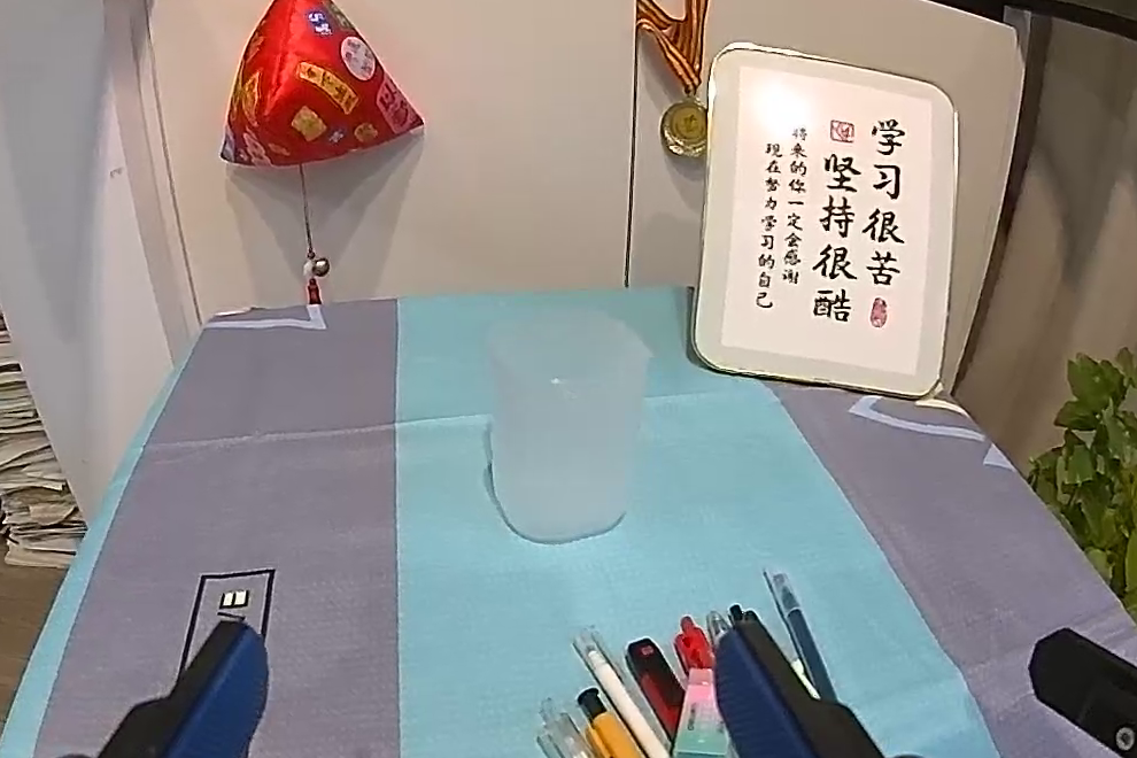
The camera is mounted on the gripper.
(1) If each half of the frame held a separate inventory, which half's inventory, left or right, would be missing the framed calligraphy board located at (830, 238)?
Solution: Left.
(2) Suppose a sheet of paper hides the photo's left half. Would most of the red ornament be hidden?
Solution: Yes.
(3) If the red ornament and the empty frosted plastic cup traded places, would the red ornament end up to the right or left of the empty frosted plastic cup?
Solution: Right.
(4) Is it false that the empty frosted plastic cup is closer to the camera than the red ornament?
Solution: No.
